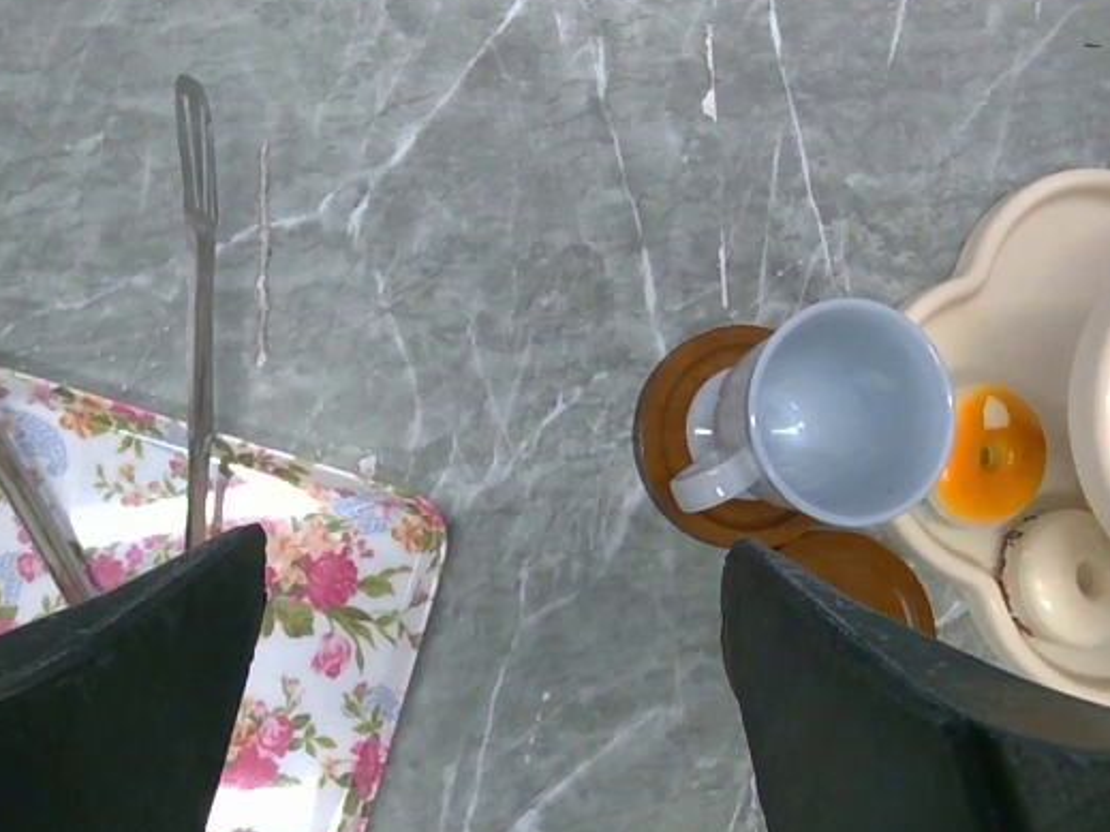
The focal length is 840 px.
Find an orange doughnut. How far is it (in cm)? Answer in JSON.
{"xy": [995, 469], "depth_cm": 40.0}
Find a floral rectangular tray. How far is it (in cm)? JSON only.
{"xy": [353, 544], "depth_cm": 37.7}
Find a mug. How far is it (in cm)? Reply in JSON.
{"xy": [835, 416], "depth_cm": 37.3}
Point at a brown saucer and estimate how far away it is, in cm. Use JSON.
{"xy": [854, 563], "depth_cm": 41.0}
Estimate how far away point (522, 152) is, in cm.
40.8
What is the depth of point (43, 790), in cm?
8.3
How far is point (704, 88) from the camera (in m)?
0.427
